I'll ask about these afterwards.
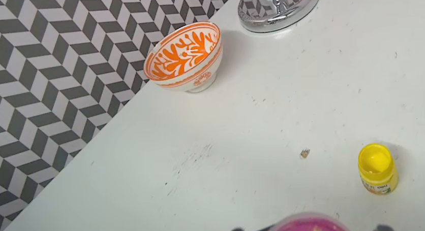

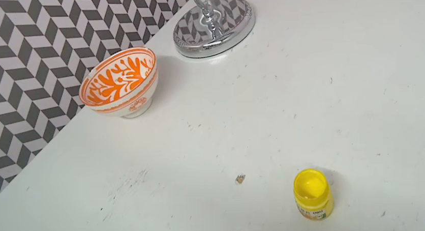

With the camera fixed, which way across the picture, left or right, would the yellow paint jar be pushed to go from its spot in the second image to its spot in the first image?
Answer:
right
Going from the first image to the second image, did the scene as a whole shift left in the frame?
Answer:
yes
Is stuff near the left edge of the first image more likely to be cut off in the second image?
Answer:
yes
